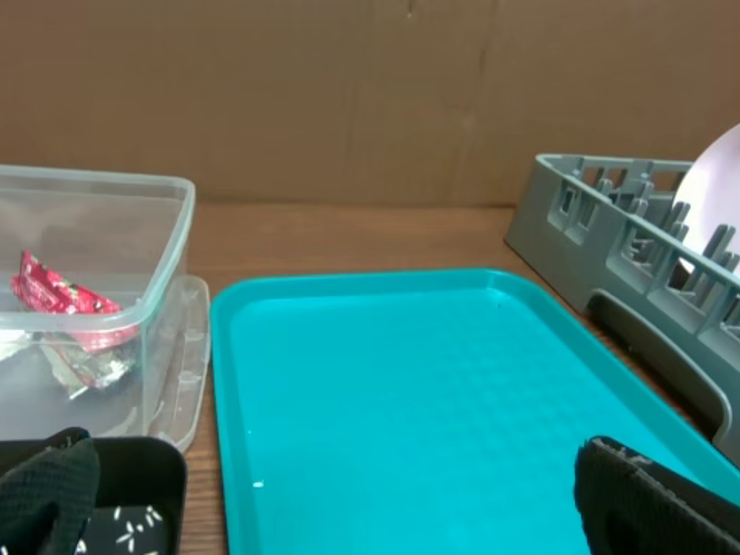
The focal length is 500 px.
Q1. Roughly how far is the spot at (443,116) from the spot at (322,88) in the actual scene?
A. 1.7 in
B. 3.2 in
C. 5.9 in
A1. C

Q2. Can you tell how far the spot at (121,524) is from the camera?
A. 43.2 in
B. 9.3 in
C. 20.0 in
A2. B

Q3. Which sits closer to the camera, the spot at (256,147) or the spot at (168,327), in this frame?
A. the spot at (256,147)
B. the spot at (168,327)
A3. B

